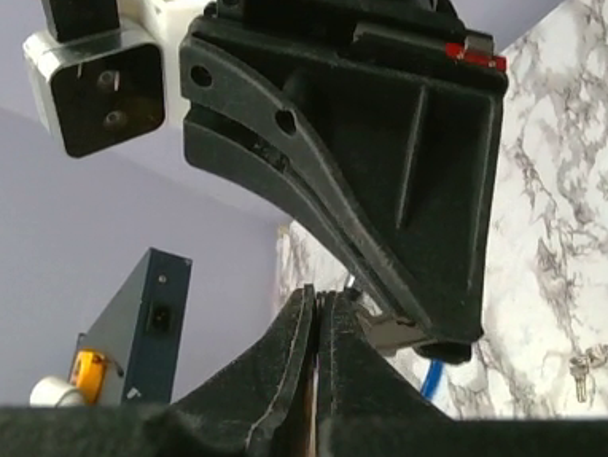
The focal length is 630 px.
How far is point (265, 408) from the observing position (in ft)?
0.27

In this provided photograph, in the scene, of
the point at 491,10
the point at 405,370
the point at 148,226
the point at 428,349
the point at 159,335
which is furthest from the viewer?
the point at 148,226

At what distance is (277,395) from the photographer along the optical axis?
0.09 m

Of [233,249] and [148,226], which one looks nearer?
[148,226]

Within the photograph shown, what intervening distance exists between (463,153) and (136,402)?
16.35 inches

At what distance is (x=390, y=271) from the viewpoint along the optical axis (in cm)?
16.7

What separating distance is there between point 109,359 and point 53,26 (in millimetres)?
448

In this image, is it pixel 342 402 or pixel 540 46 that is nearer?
pixel 342 402

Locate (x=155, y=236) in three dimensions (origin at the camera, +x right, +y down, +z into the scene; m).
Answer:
(-0.231, 0.012, 0.993)

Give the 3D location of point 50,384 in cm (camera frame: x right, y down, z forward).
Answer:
(-22.7, 14.0, 57.5)

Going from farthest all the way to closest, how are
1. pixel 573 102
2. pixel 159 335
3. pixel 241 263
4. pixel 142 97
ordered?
pixel 241 263
pixel 573 102
pixel 159 335
pixel 142 97

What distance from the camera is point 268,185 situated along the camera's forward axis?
209mm

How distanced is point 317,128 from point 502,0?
700mm

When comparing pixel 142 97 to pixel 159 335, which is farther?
pixel 159 335

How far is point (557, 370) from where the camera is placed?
563 millimetres

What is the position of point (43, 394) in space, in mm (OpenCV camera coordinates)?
(-231, 147, 570)

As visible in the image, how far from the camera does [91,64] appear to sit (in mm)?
214

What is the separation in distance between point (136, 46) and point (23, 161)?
0.78m

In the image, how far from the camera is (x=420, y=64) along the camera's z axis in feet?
0.62

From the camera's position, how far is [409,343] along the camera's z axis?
171 millimetres

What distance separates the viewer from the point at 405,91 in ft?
0.62

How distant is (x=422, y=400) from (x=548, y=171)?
635 mm

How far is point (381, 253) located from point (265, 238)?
98.3cm
